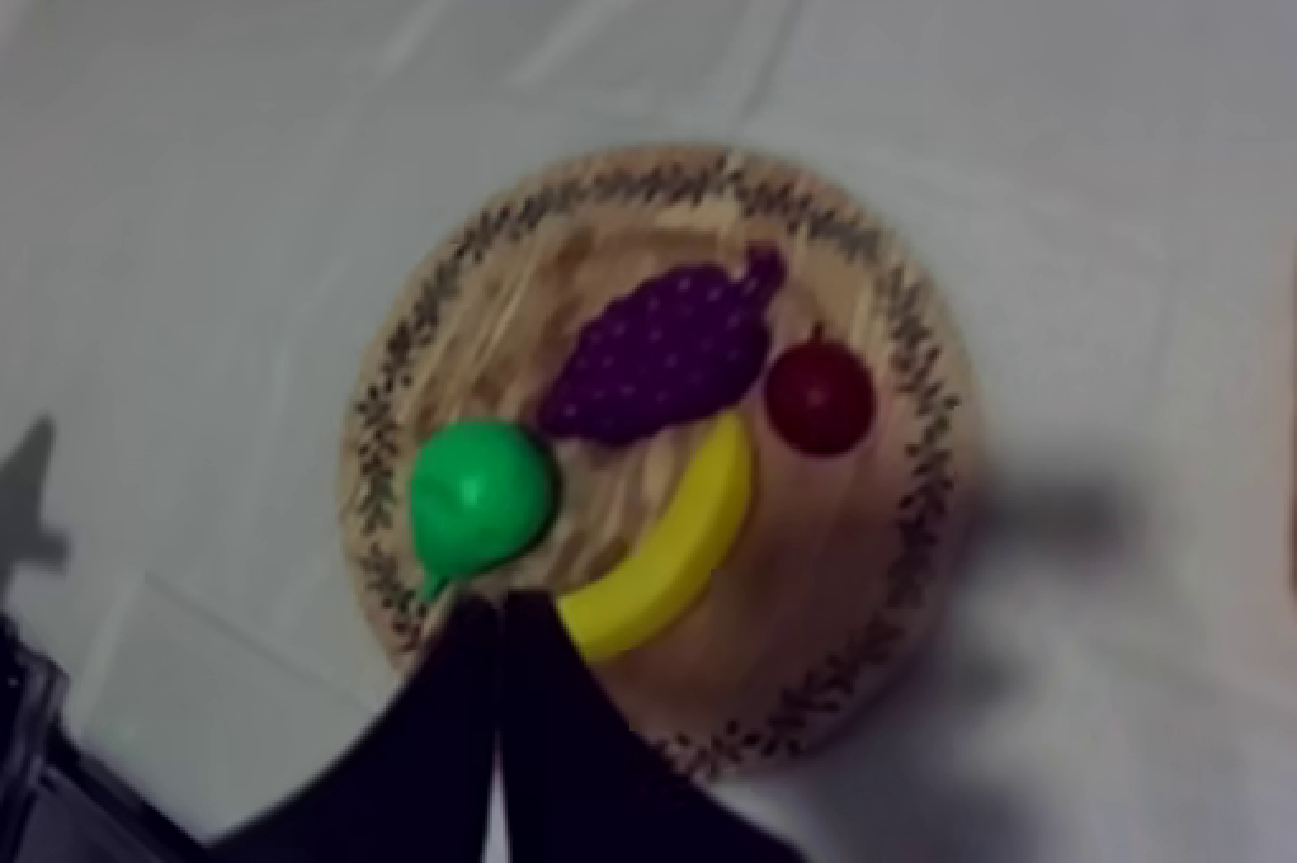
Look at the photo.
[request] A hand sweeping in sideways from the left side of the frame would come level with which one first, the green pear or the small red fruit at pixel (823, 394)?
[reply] the green pear
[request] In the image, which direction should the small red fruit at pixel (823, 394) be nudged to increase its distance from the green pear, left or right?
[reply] right
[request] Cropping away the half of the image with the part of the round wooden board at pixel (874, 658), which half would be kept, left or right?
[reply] left
